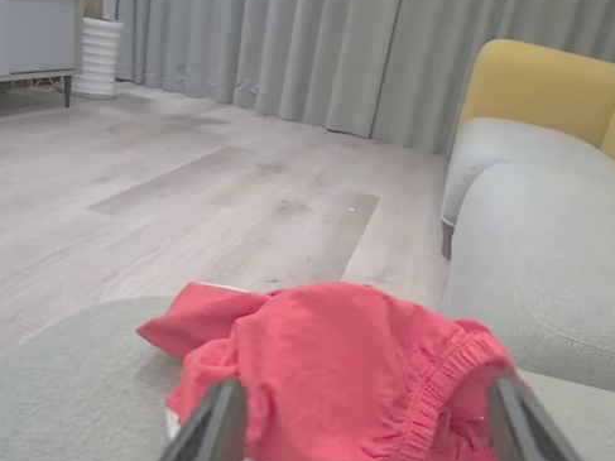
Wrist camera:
| more remote of point (286,158) and point (158,179) | Point (286,158). |
| estimated depth of point (6,248) | 4.7 feet. |
| camera range gap point (476,23) over point (399,260) | 5.9 feet. |
